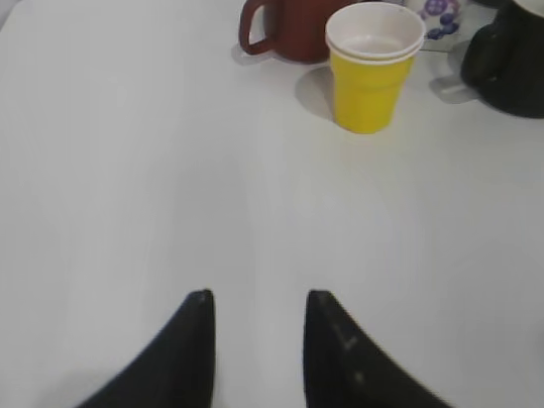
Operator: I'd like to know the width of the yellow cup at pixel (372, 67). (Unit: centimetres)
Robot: 5.9
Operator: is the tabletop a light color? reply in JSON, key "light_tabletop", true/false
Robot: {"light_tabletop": true}
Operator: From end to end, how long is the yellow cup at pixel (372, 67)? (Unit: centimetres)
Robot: 10.1
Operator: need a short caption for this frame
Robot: Cups and mugs beyond an open gripper
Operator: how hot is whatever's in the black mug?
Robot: Can't tell the temperature of anything in it from a photo.
